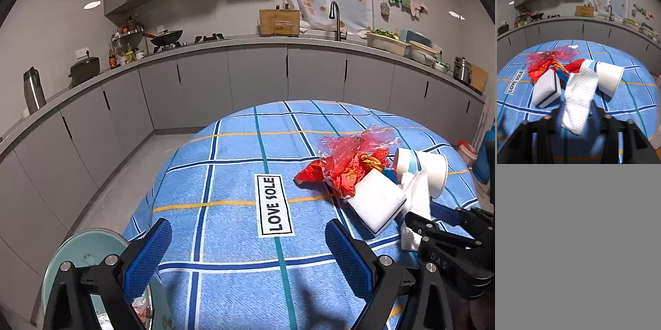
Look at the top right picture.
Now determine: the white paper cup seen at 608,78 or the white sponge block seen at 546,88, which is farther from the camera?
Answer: The white paper cup.
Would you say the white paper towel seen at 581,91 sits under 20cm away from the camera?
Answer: Yep.
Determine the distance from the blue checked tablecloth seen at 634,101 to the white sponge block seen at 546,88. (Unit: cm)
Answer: 18.9cm.
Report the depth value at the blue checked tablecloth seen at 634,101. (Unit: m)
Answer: 0.147m.
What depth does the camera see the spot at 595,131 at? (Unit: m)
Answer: 0.109m.
